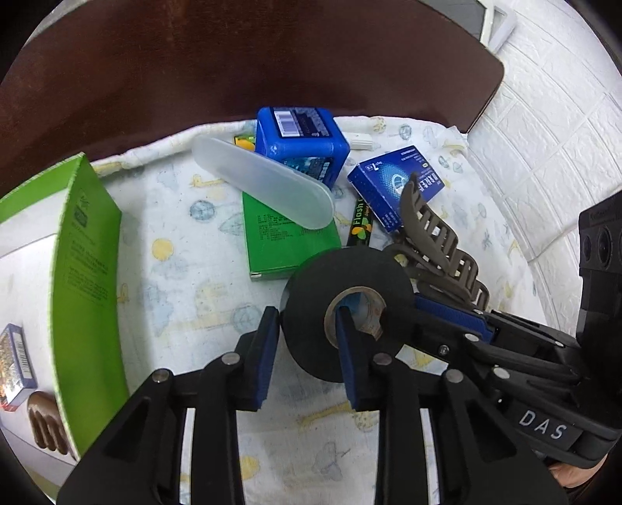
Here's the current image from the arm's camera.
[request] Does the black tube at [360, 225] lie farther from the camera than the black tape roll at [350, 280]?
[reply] yes
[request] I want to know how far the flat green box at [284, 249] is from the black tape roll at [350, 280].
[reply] 4.7 cm
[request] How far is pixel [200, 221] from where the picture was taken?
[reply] 15.7 cm
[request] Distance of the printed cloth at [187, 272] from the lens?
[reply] 14.0 cm
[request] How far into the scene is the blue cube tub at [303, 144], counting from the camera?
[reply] 13.8 cm
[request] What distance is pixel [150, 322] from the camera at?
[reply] 12.1 cm
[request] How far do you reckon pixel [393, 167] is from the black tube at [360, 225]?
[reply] 6.1 cm
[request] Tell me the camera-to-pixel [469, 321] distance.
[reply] 10.6 cm
